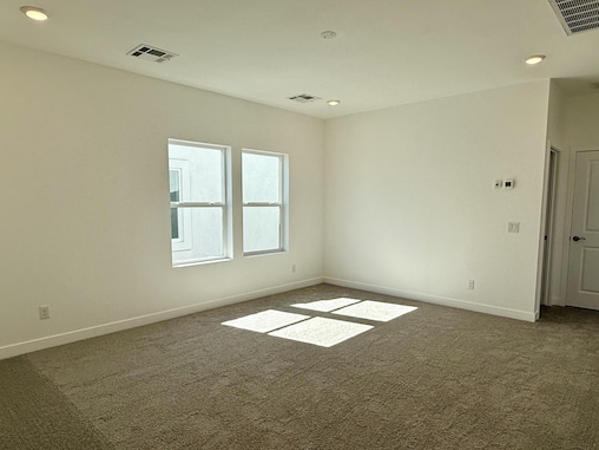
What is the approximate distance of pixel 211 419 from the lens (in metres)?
2.45

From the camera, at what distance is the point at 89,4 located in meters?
2.76

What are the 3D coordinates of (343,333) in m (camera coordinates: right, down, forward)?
(0.48, 1.16, 4.06)

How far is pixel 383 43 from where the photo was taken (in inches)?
132

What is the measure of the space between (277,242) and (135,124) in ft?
8.93

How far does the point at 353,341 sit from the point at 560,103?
3.98 meters

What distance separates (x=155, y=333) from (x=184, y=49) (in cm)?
283

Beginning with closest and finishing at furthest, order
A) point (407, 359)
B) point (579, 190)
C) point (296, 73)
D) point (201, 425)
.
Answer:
point (201, 425)
point (407, 359)
point (296, 73)
point (579, 190)

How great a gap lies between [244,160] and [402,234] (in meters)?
2.54

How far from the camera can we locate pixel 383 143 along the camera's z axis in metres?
5.76

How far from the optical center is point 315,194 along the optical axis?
6.50 m

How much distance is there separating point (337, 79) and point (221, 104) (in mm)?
1598

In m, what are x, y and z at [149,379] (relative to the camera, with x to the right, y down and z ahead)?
(-1.19, 1.23, 3.02)

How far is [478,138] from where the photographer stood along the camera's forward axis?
15.9ft

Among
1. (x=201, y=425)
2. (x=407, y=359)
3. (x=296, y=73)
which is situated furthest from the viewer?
(x=296, y=73)

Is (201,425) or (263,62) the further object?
(263,62)

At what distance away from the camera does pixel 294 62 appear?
385cm

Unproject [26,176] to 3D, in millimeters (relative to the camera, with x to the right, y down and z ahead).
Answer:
(-2476, -435, 3546)

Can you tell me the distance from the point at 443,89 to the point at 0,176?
4.73 metres

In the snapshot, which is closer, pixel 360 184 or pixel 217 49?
pixel 217 49

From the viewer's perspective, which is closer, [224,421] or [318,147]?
[224,421]

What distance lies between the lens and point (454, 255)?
511 centimetres

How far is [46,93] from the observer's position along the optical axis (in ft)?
12.0
